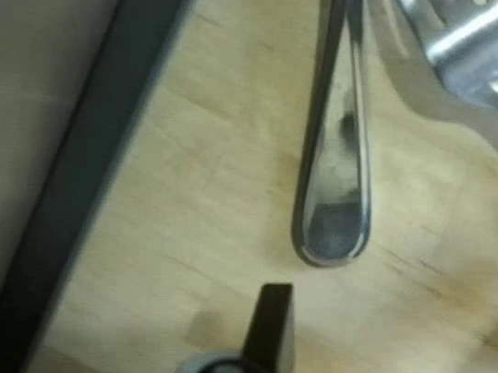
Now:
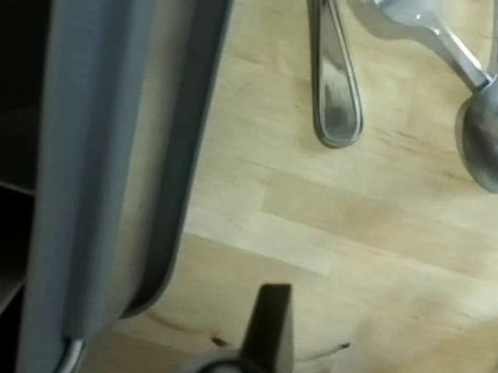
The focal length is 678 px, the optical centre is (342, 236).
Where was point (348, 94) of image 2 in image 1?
[354, 190]
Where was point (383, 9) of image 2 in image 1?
[439, 71]
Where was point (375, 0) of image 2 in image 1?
[428, 54]
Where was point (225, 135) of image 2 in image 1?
[152, 216]
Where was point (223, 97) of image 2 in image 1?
[159, 158]
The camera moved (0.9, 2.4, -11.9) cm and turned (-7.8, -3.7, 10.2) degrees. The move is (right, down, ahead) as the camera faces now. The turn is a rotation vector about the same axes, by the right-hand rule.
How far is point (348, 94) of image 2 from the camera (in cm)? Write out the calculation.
Same point in image 1: (354, 190)
Lens distortion: small
Without the rotation = (354, 190) rotated by (7.8, 3.7, -10.2) degrees = (382, 91)
Disparity in x = 382 − 348 = 34 px
Pixels from centre = 382 − 342 = 40 px
Depth = (focal length × move right − pixels from centre × move ahead) ÷ disparity = (678 × 0.9 − 40 × (-11.9)) ÷ 34 = (610.2 − (-476)) ÷ 34 = 1086.2 ÷ 34 = 31.9 cm
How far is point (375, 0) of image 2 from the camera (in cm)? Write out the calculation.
Same point in image 1: (428, 54)
Lens distortion: small
Without the rotation = (428, 54) rotated by (7.8, 3.7, -10.2) degrees = (434, -69)
Disparity in y = -69 − 0 = -69 px
Pixels from centre = -69 − 236 = -305 px
Depth = (focal length × move down − pixels from centre × move ahead) ÷ disparity = (678 × 2.4 − (-305) × (-11.9)) ÷ (-69) = (1627.2 − 3629.5) ÷ (-69) = -2002.3 ÷ (-69) = 29.0 cm
